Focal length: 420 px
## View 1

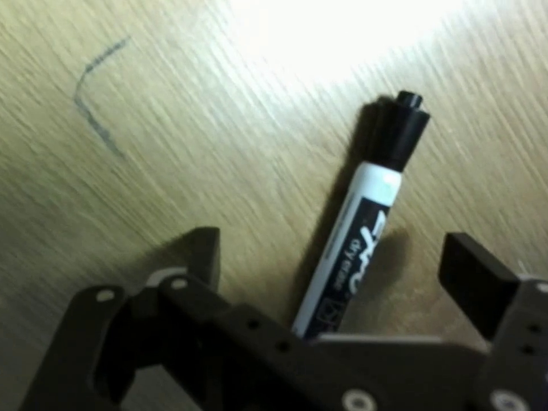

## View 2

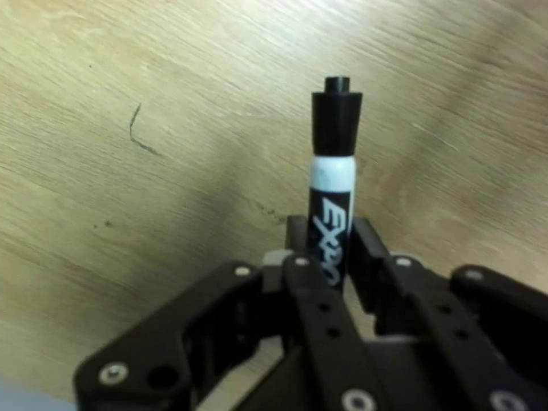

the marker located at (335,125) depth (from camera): 16 centimeters.
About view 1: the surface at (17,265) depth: 15 centimeters.
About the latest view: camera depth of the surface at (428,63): 29 centimeters.
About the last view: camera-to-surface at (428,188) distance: 33 centimeters.
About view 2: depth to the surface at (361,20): 28 centimeters.
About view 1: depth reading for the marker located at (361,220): 17 centimeters.
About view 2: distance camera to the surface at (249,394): 8 centimeters.
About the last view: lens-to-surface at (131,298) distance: 36 centimeters.
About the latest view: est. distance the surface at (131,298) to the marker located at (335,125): 27 centimeters.
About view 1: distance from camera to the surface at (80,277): 16 centimeters.
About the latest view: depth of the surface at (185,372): 8 centimeters.
